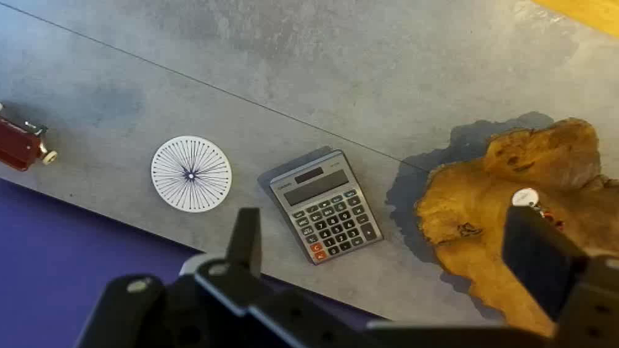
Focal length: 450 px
| direct distance the surface at (x=567, y=130)–the surface at (x=188, y=132) | 44 centimeters |
| the surface at (x=465, y=187) observed depth | 55 centimeters |
| the surface at (x=188, y=132) depth | 57 centimeters |
| the surface at (x=234, y=169) camera range | 58 centimeters |
| Euclidean the surface at (x=277, y=39)–the surface at (x=595, y=210) | 44 centimeters |
